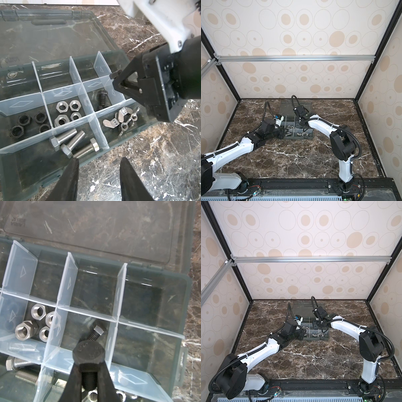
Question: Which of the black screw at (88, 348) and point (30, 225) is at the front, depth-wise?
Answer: I'd say the black screw at (88, 348).

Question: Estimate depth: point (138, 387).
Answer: About 13.5cm.

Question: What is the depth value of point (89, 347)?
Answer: 8.7cm or so.

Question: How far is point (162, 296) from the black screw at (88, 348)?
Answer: roughly 14.9cm

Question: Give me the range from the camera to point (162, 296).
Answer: 18.5cm or so.

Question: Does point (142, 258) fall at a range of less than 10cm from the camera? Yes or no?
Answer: no

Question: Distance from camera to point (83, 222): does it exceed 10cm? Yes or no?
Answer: yes

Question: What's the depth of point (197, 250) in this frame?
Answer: Its depth is about 19.3cm.

